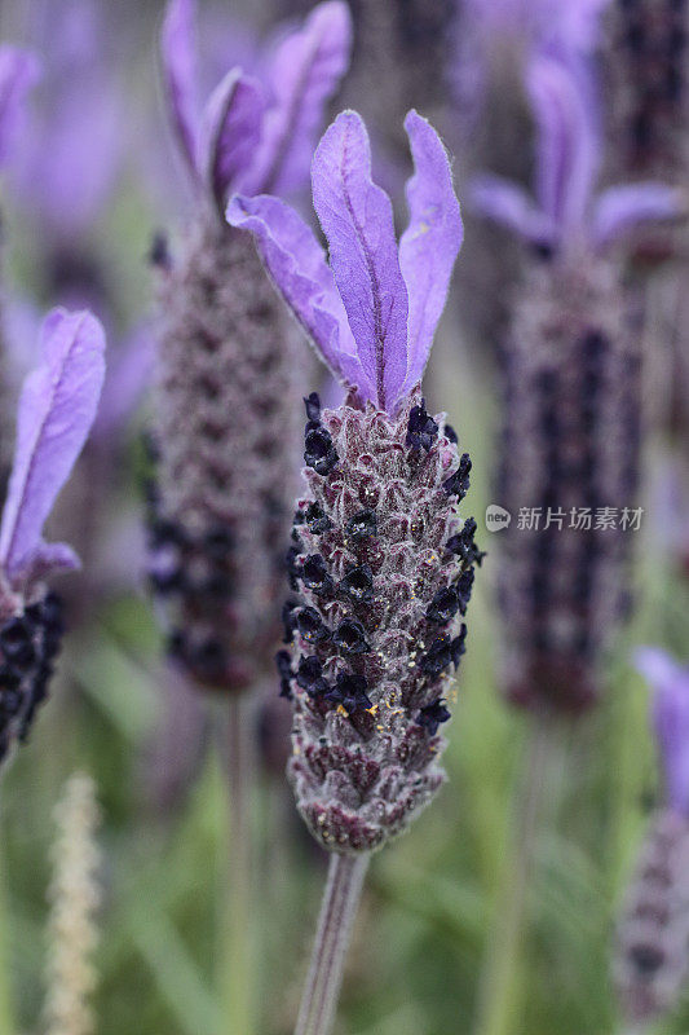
Q1. Which is nearer in depth, the textured flower cone near <224, 456> or the lavender flower near <372, 494>?
[A] the lavender flower [B] the textured flower cone
A1. [A] the lavender flower

Q2. Compute the depth of the flower spike in background near <566, 396> in camera coordinates.
[A] 0.094 meters [B] 0.056 meters [C] 0.157 meters
A2. [C] 0.157 meters

Q3. does the camera sit more than 0.05 meters from the purple bract petal near <363, 254>
[A] No [B] Yes
A3. [B] Yes

Q4. Which would the camera see as farther away: the spot at <623, 439> or the spot at <405, 716>?
[A] the spot at <405, 716> [B] the spot at <623, 439>
A4. [B] the spot at <623, 439>

Q5. Is the gap between the camera and the spot at <543, 630> smaller than 0.22 meters?
[A] No [B] Yes
A5. [B] Yes

Q6. What's the depth to the spot at <584, 446>?
[A] 0.335 meters [B] 0.073 meters [C] 0.157 meters [D] 0.034 meters
A6. [C] 0.157 meters

Q7. Please estimate how far the textured flower cone near <224, 456> lies from the flower spike in background near <566, 396>.
[A] 0.009 meters [B] 0.035 meters [C] 0.017 meters
A7. [B] 0.035 meters

